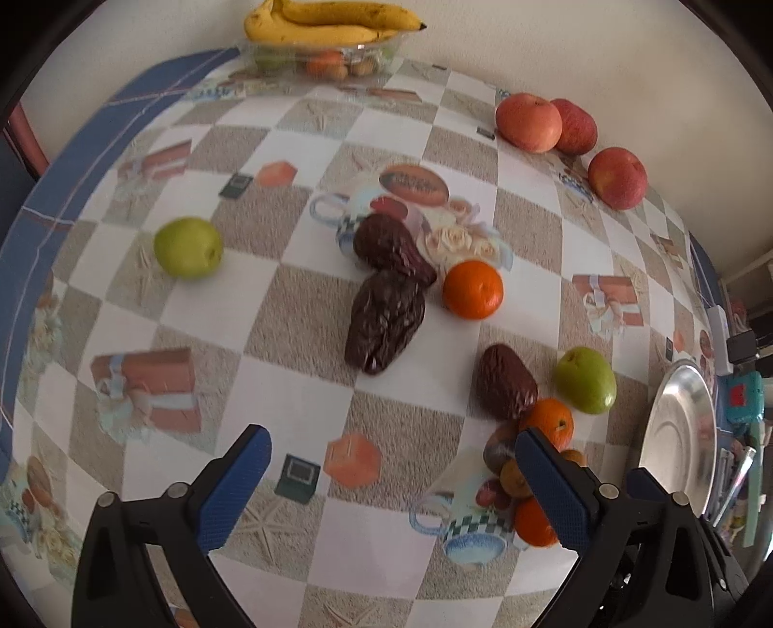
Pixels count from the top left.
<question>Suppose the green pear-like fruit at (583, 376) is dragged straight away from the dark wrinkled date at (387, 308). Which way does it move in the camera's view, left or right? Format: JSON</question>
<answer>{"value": "right"}</answer>
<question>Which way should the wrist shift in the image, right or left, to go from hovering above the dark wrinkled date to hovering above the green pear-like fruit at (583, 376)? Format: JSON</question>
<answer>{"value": "right"}</answer>
